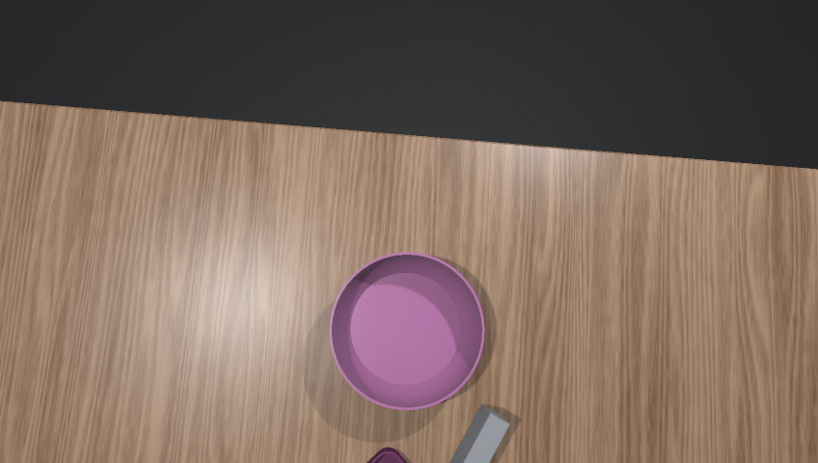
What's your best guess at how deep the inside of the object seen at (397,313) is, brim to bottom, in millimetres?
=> 34
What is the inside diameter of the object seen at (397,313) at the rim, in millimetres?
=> 117
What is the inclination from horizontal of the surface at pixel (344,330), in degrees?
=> 57
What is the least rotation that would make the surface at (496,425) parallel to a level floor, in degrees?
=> 0
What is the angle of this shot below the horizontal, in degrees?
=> 82
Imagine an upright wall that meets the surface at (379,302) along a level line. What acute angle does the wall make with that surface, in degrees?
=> 90
